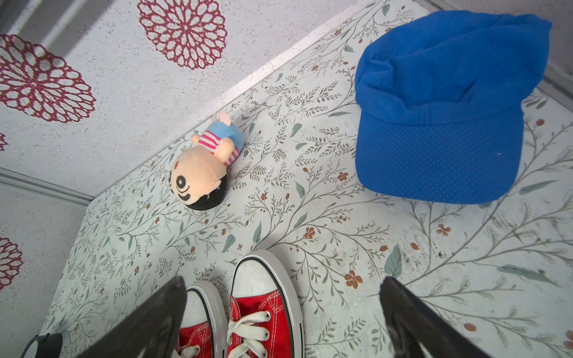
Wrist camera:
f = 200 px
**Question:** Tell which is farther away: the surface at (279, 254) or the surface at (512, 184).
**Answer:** surface at (279, 254)

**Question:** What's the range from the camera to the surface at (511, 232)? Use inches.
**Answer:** 7.6

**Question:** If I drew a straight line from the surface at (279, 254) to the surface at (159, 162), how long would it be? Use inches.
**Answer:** 19.9

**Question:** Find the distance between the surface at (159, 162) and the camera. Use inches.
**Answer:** 24.0

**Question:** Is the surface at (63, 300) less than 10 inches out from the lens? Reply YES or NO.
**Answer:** NO.

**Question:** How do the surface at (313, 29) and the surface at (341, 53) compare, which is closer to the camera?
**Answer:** surface at (341, 53)

